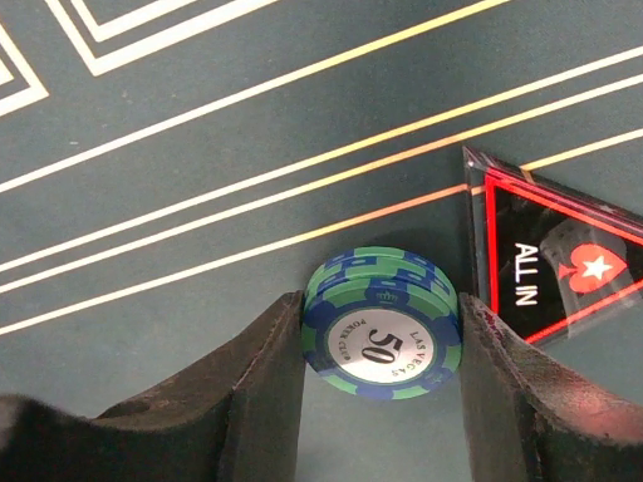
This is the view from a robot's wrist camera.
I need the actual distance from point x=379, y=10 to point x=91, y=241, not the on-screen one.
~9.9 centimeters
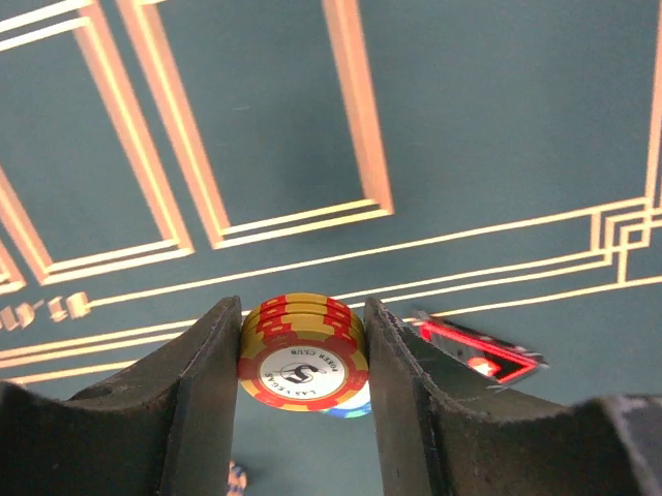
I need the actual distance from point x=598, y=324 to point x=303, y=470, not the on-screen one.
~18.1 centimeters
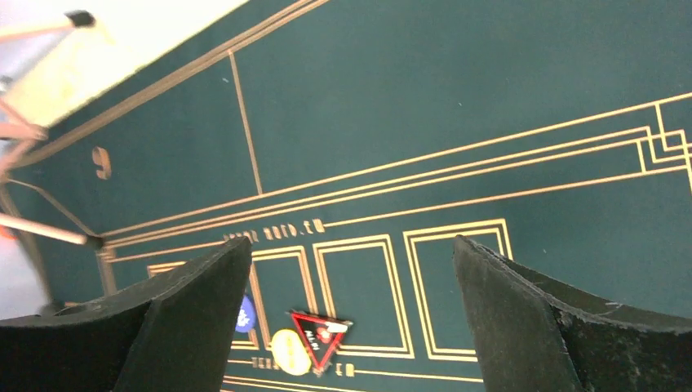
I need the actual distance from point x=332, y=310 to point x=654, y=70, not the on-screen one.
~29.8 centimeters
